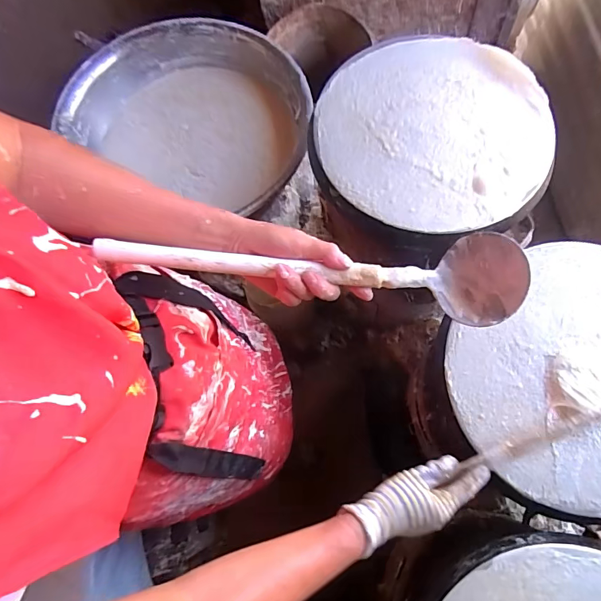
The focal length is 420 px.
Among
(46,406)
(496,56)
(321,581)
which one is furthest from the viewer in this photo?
(496,56)

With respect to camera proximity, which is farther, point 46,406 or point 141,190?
point 141,190

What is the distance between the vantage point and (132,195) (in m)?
0.42

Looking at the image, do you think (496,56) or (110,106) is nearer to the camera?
(496,56)

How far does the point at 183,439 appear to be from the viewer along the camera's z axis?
1.435 feet

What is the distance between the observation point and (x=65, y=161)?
40.8 cm

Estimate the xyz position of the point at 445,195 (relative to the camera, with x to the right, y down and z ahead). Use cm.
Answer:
(22.2, -15.3, 63.2)

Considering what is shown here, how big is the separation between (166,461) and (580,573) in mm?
489

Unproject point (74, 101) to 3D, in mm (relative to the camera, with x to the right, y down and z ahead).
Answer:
(-485, -423, 1068)

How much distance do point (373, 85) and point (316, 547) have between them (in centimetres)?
70.2

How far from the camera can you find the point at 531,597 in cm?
41.5

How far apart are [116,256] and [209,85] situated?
0.84 meters

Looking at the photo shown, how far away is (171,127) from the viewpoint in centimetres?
107.7

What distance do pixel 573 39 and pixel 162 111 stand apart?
1230 mm

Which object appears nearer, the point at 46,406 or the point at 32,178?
the point at 46,406

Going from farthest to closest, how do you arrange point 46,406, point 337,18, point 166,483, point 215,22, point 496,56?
point 337,18
point 215,22
point 496,56
point 166,483
point 46,406

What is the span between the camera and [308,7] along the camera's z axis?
1293 mm

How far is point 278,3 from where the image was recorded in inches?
54.71

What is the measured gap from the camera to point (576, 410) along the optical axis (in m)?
0.47

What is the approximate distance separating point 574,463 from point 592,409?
0.07m

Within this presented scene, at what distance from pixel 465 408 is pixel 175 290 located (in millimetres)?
385

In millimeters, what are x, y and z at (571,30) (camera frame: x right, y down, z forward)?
(849, -825, 1322)

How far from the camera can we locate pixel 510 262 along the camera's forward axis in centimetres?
39.5
